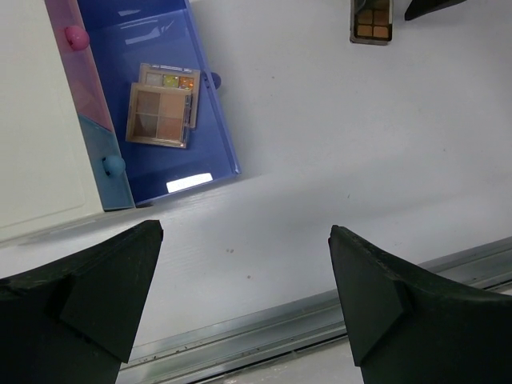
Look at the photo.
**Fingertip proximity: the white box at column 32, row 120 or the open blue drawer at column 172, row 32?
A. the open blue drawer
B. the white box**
B.

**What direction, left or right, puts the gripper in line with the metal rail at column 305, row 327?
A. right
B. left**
A.

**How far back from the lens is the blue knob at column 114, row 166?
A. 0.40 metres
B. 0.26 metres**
B.

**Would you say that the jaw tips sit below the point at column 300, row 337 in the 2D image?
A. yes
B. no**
B.

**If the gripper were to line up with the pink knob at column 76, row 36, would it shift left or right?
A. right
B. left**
B.

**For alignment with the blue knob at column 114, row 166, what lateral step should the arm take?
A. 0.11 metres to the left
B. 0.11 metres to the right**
A.

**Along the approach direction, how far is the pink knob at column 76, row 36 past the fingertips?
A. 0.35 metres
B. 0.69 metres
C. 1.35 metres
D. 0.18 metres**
D.

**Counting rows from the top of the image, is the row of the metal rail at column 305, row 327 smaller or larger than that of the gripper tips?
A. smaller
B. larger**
B.

